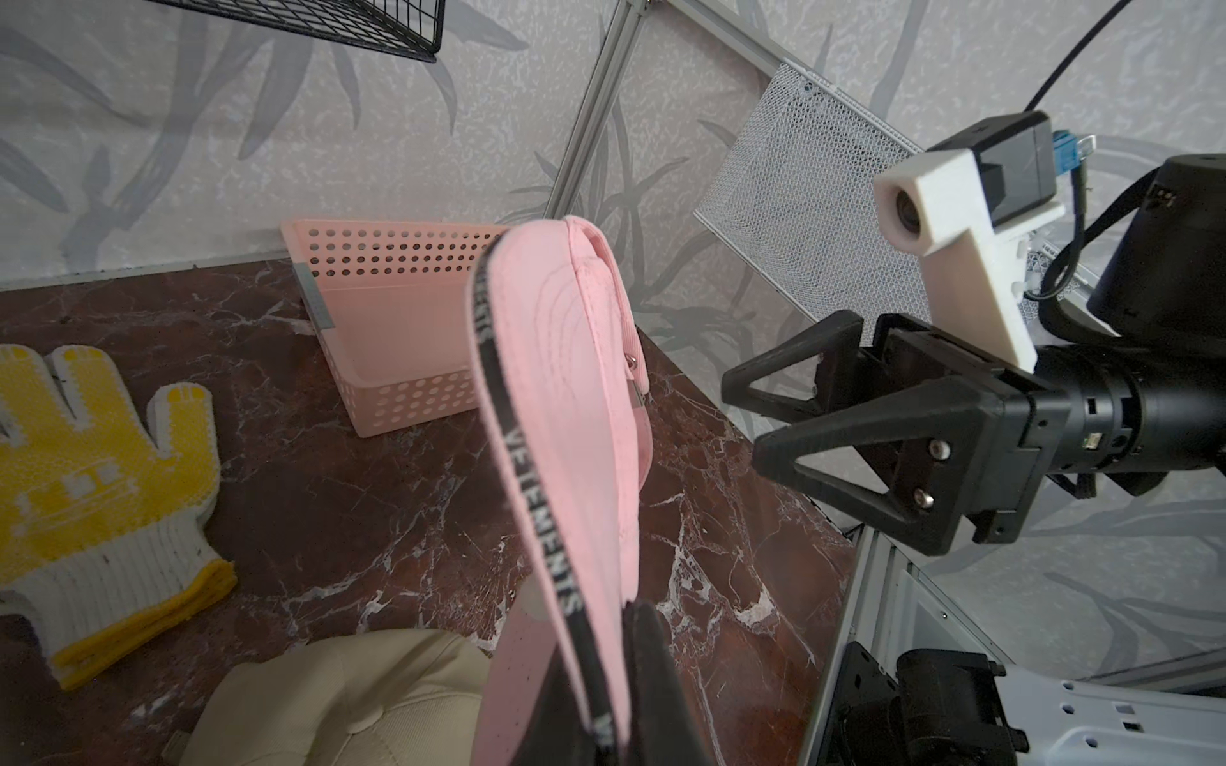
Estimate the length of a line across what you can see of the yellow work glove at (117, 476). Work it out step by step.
Real size ≈ 20.2 cm
Edge pixels: (117, 371), (117, 659)
Size in pixels = 659 − 371 = 288 px
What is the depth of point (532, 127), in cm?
67.4
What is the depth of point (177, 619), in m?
0.27
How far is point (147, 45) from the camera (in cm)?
34.1
